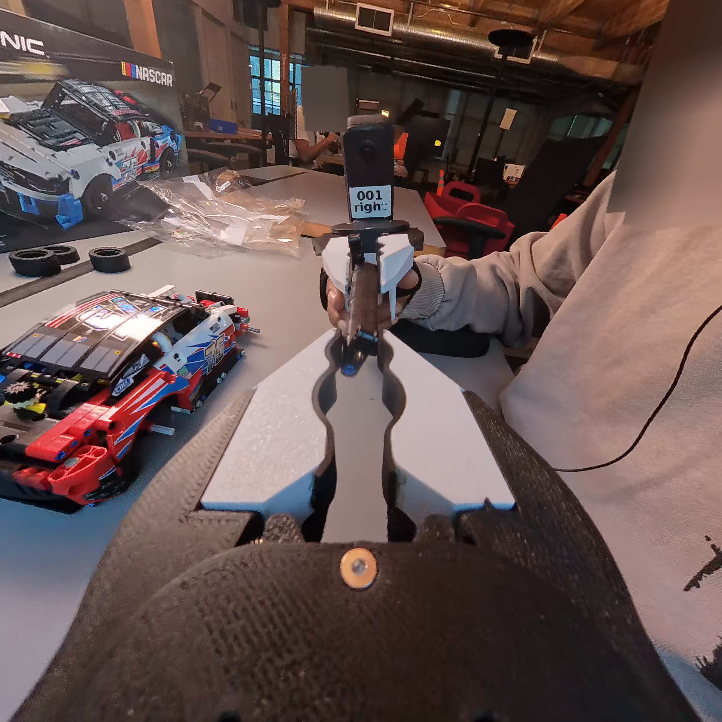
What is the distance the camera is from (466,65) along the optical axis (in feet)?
16.337

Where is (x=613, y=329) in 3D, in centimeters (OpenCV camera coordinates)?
(19.4, -2.4, 23.3)

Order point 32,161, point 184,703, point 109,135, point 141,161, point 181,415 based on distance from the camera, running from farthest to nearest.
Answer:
point 141,161
point 109,135
point 32,161
point 181,415
point 184,703

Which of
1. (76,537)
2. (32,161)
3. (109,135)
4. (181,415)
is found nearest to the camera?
(76,537)

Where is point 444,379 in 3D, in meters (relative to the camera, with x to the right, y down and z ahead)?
(0.027, 0.006, 0.100)

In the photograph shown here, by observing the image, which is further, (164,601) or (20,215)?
(20,215)

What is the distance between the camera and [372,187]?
0.931ft

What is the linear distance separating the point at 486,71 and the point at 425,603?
7.108 metres

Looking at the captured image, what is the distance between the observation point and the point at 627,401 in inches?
8.11

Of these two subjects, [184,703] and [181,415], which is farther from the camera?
[181,415]

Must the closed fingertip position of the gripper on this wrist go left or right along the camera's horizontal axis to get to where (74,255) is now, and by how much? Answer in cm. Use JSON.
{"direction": "left", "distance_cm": 40.7}

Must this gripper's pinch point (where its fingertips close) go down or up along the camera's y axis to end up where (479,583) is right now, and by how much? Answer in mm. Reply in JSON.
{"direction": "down", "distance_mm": 50}

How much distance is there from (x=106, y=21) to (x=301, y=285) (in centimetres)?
491.1

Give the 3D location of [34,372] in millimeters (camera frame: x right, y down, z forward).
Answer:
(-205, 7, 190)

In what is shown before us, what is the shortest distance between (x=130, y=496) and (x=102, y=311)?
137mm

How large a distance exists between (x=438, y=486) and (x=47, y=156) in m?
0.666

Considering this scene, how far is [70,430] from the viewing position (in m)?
0.172

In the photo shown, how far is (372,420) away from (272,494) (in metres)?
0.217

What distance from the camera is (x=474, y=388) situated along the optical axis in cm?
34.1

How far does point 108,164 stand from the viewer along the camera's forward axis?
49.8cm

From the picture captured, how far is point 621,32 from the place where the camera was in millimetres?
4209

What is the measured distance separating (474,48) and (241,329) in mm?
6937

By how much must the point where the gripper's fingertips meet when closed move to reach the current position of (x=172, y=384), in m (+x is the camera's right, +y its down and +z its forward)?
(-0.138, 0.031, 0.069)

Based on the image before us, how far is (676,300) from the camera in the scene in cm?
19.9

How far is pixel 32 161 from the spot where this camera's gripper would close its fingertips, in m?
0.583

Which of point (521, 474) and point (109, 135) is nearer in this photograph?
point (521, 474)

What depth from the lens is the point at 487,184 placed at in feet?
13.753
